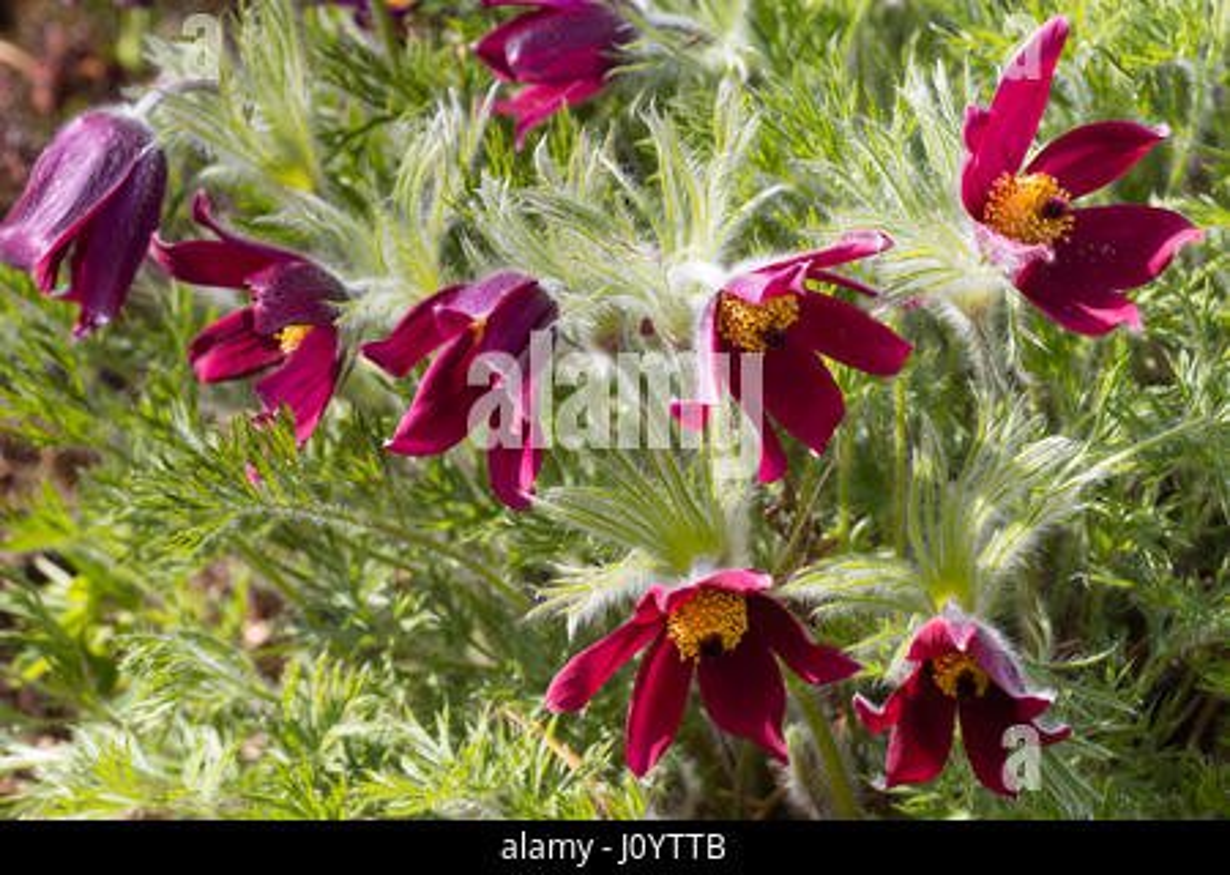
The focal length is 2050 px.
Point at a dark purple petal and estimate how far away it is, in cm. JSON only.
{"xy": [1015, 113], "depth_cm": 41.4}
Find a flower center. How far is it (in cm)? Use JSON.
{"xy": [1029, 209], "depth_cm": 41.7}
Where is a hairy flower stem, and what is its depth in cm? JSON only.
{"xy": [826, 750], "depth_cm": 47.4}
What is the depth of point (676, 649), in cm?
42.4
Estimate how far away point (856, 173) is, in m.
0.445
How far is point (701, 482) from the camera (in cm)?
43.5
